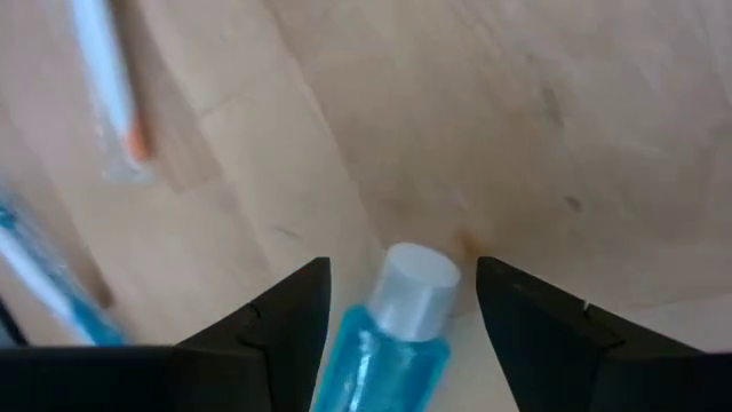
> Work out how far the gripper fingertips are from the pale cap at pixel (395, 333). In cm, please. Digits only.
2.1
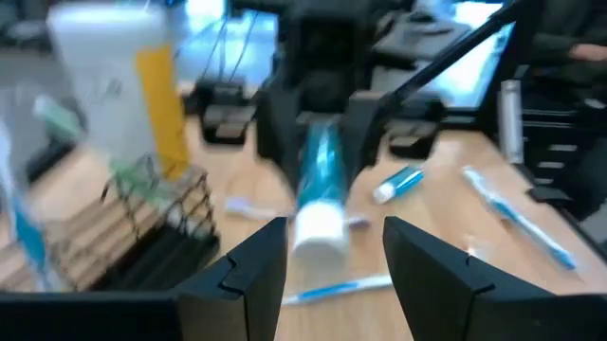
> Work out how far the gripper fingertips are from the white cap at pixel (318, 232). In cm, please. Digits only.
0.6
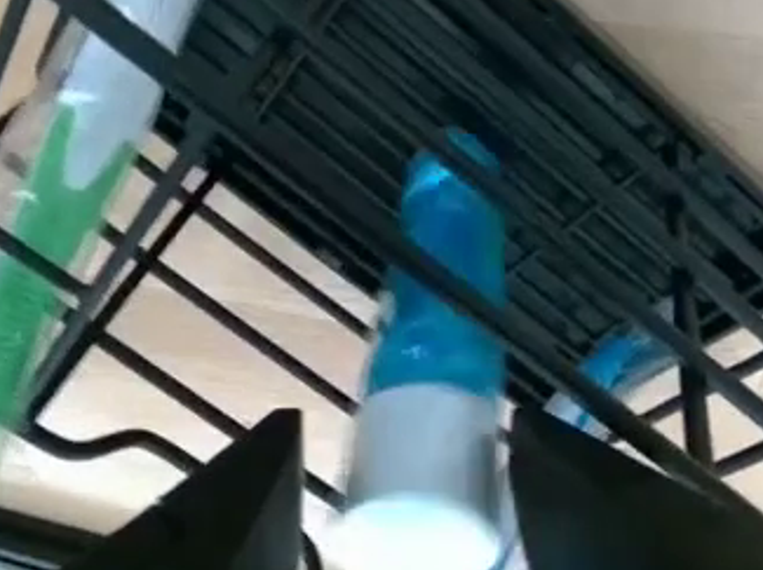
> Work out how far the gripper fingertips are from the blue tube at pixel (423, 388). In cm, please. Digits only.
0.8
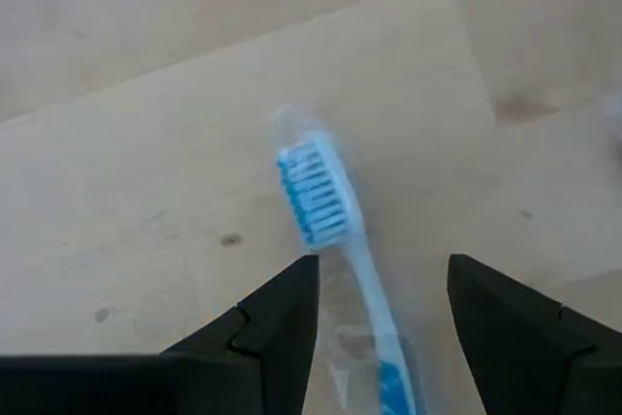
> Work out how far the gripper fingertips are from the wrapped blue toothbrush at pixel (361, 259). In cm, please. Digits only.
0.8
